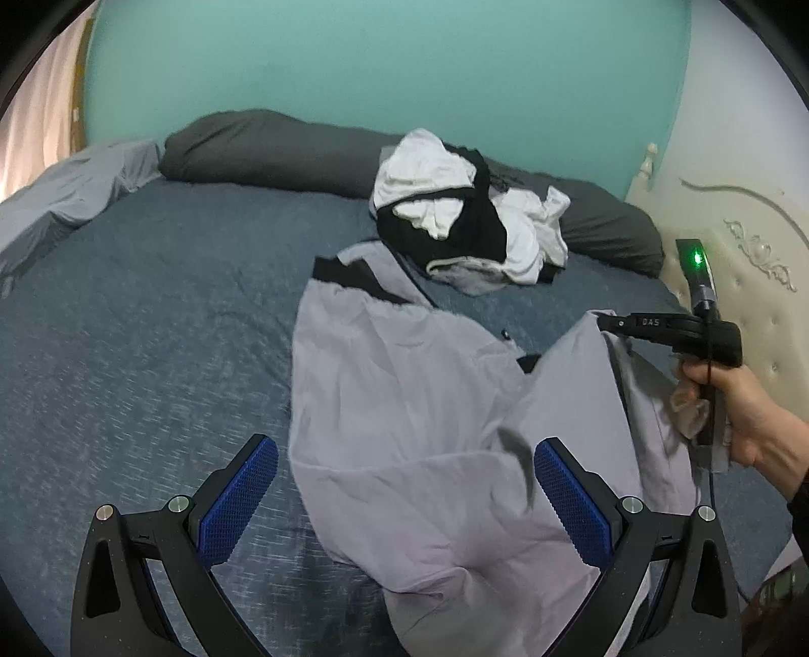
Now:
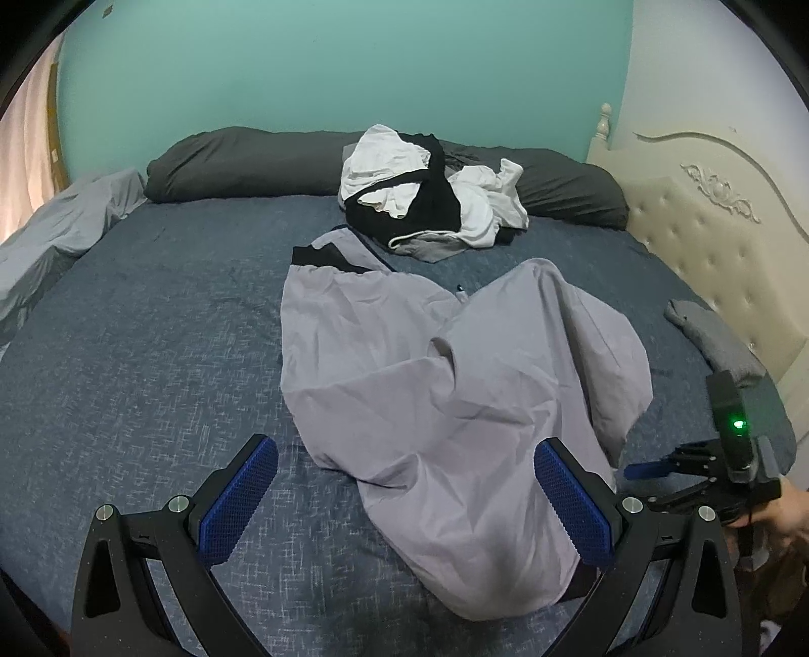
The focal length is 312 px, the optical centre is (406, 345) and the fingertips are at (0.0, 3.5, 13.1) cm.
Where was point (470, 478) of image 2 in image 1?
[531, 599]
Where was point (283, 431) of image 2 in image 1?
[288, 508]
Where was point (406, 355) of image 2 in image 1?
[455, 428]
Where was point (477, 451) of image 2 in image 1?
[543, 571]
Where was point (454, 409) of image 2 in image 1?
[523, 529]
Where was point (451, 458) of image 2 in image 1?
[508, 577]
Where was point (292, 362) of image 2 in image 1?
[305, 418]
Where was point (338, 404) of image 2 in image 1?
[367, 495]
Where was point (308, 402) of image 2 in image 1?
[326, 485]
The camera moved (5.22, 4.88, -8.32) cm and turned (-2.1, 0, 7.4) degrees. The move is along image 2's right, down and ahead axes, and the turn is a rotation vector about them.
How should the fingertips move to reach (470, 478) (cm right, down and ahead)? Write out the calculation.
In image 1: (531, 599)
Lens distortion: too large to triangulate
Depth ≈ 23.9 cm
Right of the camera ≈ 5.4 cm
Down from the camera ≈ 11.0 cm
From the fingertips = (right, down, depth) − fingertips = (5.4, 11.0, 23.9) − (0.0, 3.5, 13.1) = (5.4, 7.5, 10.8) cm
Is that point where the fingertips would close? no
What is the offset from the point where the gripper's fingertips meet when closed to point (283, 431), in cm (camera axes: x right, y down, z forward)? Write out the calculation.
In image 1: (288, 508)
Lens distortion: too large to triangulate
Depth ≈ 31.6 cm
Right of the camera ≈ -13.5 cm
Down from the camera ≈ 9.5 cm
From the fingertips = (right, down, depth) − fingertips = (-13.5, 9.5, 31.6) − (0.0, 3.5, 13.1) = (-13.5, 6.0, 18.5) cm
Is that point where the fingertips would close? no
